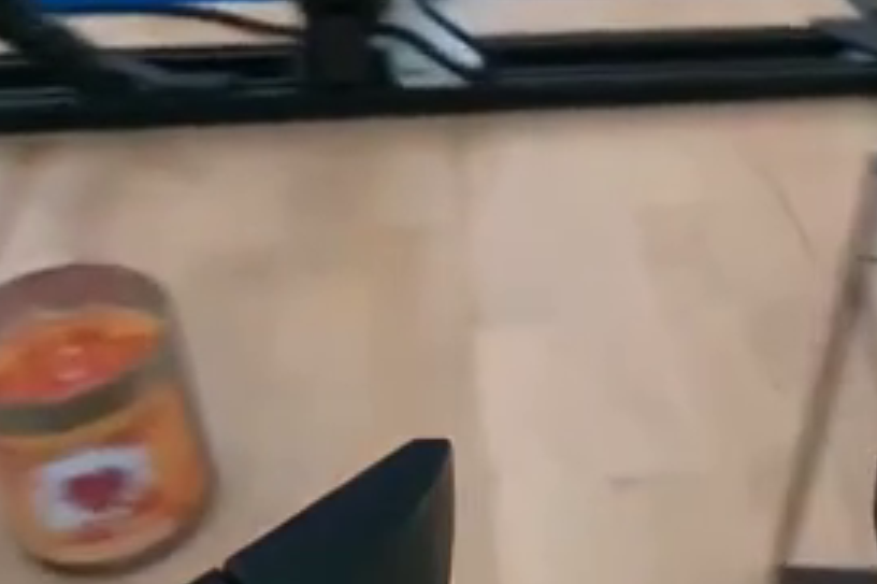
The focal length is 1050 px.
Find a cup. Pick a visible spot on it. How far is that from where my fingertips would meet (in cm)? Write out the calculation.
Where the fingertips would meet: pixel (663, 476), depth ~ 10.9 cm
Cup: pixel (66, 375), depth ~ 35.8 cm
Ahead = object depth - fingertip depth = 35.8 - 10.9 = 24.9 cm
Right of the fingertips ~ -18.2 cm
Down from the fingertips ~ 0.8 cm
Distance = sqrt(ahead**2 + right**2 + down**2) = sqrt(24.9**2 + (-18.2)**2 + 0.8**2) = 30.9 cm
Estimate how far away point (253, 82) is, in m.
0.640
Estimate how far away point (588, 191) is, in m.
0.594
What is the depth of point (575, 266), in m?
0.538
